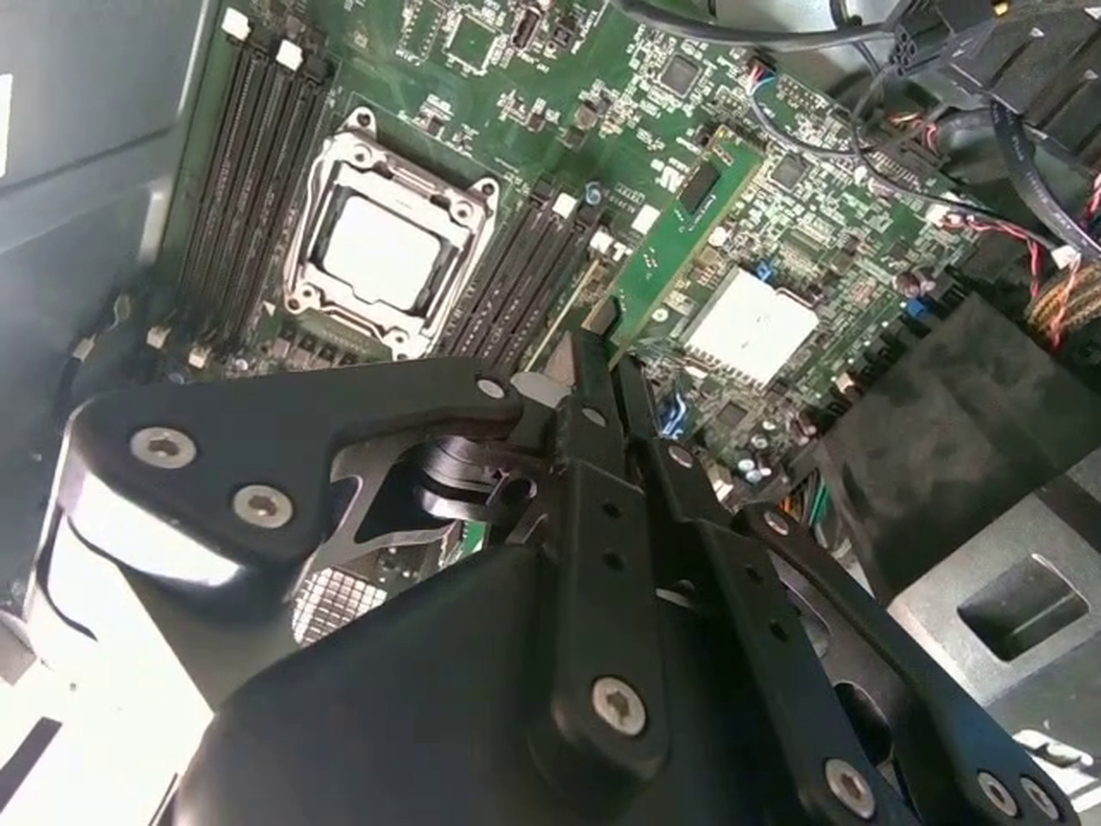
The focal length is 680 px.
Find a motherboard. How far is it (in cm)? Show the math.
Location: (418, 179)
Endpoints: (186, 152), (932, 292)
Apparent span = sqrt((932 - 186)^2 + (292 - 152)^2) = 759 px
Physical span: about 32.4 cm
Depth = focal length * physical span / apparent span = 680 * 32.4 / 759 = 29.0 cm
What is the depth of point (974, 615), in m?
0.220
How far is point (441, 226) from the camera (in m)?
0.288
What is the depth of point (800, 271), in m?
0.296
